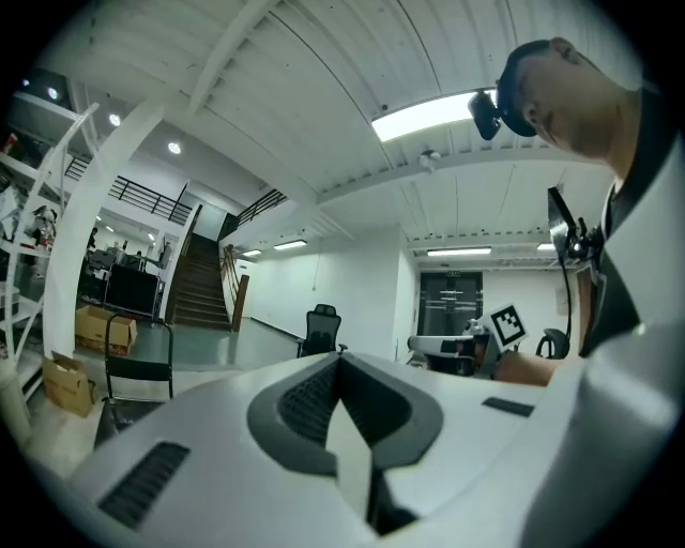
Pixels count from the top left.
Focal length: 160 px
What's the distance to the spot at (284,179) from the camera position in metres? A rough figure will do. Its depth is about 1.9 m.
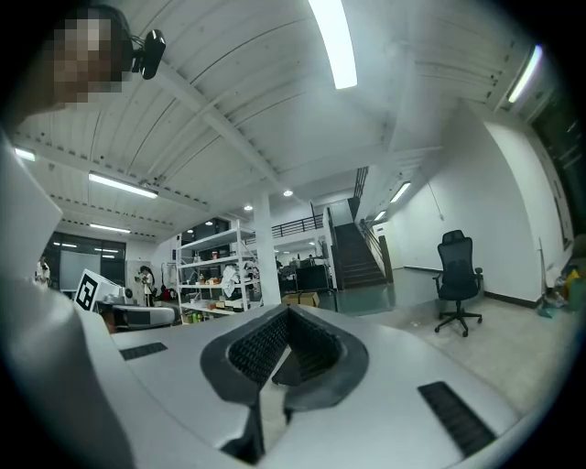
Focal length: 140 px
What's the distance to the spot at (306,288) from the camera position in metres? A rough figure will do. Its depth is about 3.5 m.
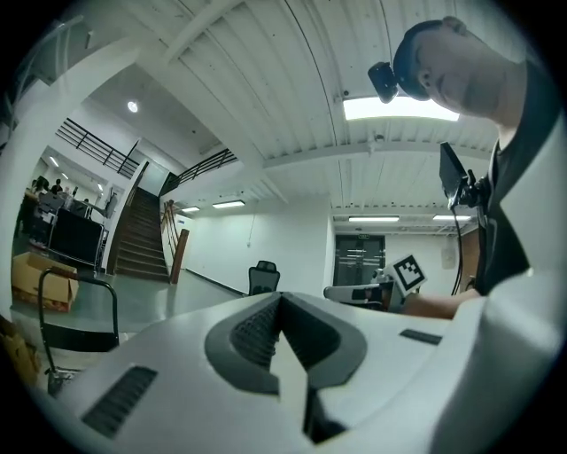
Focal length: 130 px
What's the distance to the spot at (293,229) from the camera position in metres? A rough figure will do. Its depth is about 3.0 m.
